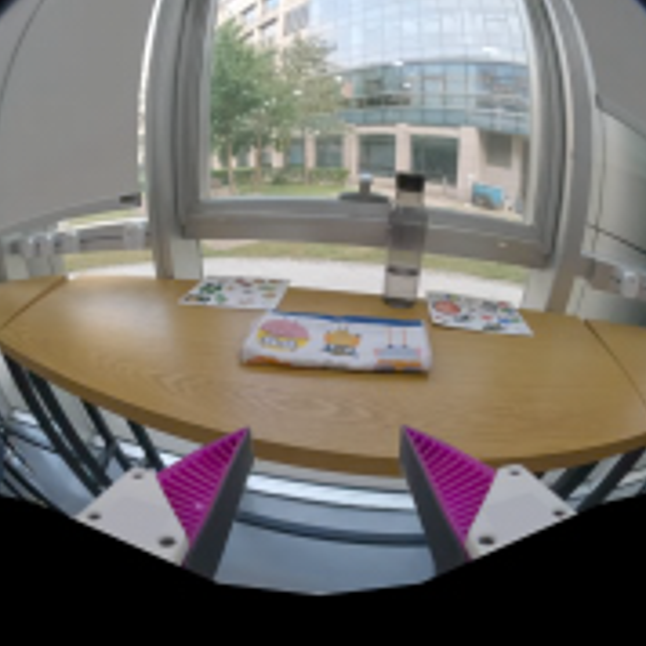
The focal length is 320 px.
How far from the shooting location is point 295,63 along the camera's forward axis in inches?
21.39

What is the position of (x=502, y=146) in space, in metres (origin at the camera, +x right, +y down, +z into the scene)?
(0.409, -0.391, 0.547)

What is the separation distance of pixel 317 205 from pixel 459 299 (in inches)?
14.52

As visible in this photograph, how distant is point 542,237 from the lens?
0.582m

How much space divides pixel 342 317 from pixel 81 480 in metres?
1.275

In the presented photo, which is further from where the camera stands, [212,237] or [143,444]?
[143,444]

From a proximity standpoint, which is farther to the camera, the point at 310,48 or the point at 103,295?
the point at 103,295

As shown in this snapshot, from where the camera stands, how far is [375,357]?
43.5 centimetres

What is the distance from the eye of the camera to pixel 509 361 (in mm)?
442

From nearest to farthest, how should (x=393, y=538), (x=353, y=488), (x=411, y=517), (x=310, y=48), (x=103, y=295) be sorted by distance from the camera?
(x=310, y=48), (x=103, y=295), (x=393, y=538), (x=411, y=517), (x=353, y=488)

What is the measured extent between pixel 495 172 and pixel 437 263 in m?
0.267

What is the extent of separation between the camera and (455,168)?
599 mm

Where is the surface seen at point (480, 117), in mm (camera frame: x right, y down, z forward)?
(354, -449, 527)

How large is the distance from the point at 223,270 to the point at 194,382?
1.681 feet

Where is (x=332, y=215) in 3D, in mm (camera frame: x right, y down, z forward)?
(20, -229, 654)

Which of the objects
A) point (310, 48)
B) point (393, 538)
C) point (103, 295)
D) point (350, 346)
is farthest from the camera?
point (393, 538)

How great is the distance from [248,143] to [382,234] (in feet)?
1.278

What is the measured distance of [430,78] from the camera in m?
0.508

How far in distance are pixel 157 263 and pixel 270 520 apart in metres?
0.937

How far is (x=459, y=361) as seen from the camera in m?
0.450

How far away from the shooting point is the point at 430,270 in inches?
29.06

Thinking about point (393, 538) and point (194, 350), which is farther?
point (393, 538)

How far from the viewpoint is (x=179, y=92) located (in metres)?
0.536
